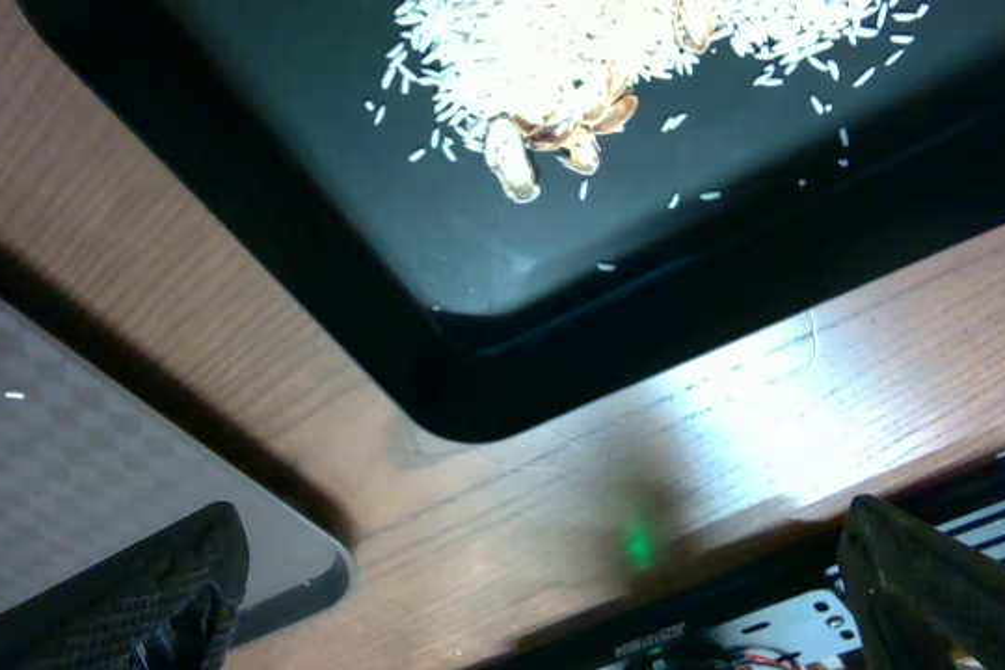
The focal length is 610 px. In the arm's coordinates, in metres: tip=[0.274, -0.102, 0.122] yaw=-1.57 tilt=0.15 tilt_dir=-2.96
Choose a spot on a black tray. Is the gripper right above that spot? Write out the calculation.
Black tray: at (989, 123)
Where the gripper would land: (522, 221)
Gap right in the picture ≈ 0.143 m
Gap up in the picture ≈ 0.035 m
Picture right, in the arm's axes = (cos(yaw), sin(yaw)) = (cos(-1.57), sin(-1.57)) = (0.001, -1.000)
Picture up, in the arm's axes = (-sin(yaw), cos(yaw)) = (1.000, 0.001)
Move = gap right * picture right + gap up * picture up = 0.143 * (0.001, -1.000) + 0.035 * (1.000, 0.001) = (0.035, -0.143) m
Goal = tip + move = (0.274, -0.102) + (0.035, -0.143) = (0.309, -0.245) m
Length of the move = sqrt(0.035^2 + (-0.143)^2) = 0.147 m
Lined up (within 0.02 m)? 0.147 >= 0.02, so no
